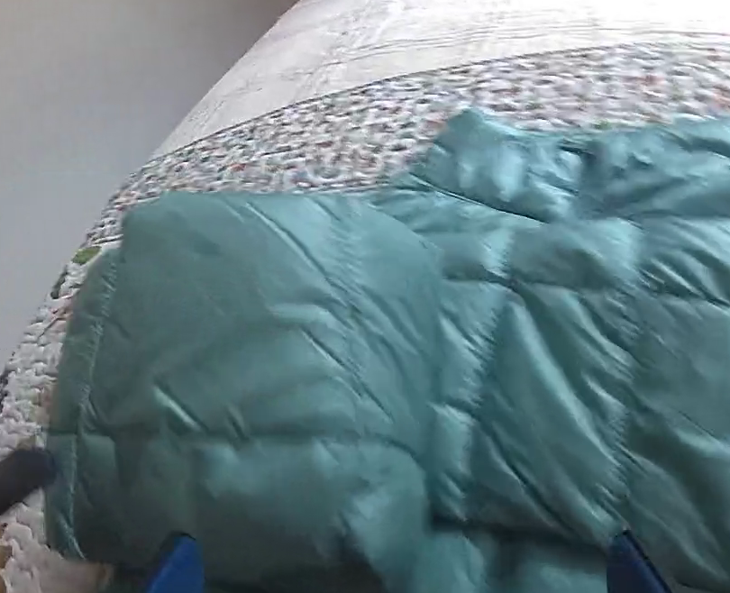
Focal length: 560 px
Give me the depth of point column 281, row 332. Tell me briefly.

17.5 centimetres from the camera.

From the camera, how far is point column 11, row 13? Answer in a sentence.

It's 89.3 centimetres away.

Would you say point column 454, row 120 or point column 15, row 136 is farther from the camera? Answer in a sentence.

I think point column 15, row 136.

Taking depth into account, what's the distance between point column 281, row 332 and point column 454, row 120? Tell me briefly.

approx 20.8 centimetres

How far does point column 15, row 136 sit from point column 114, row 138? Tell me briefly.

roughly 24.7 centimetres

